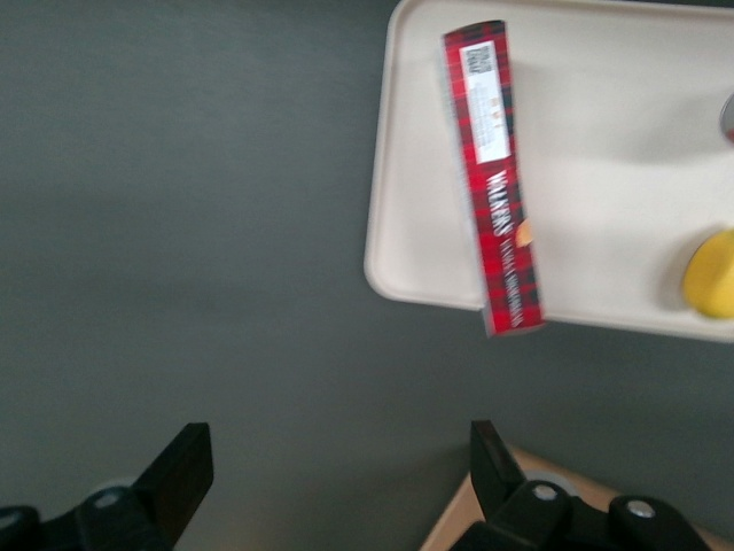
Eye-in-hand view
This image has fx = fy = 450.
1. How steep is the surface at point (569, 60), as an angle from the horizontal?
0°
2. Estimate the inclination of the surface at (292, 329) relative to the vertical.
90°
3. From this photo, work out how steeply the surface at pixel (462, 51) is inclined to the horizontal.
6°
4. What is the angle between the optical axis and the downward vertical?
18°
